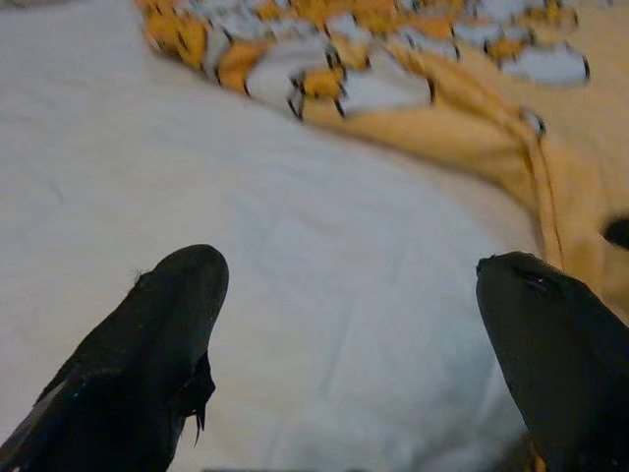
Input: The point at (550, 310) is how far from the camera?
Output: 3 inches.
Input: How far back from the lens is the point at (500, 444)?
Output: 13 inches.
Input: Is the point at (272, 244) more remote from the camera than the point at (495, 44)? True or false?
Output: False.
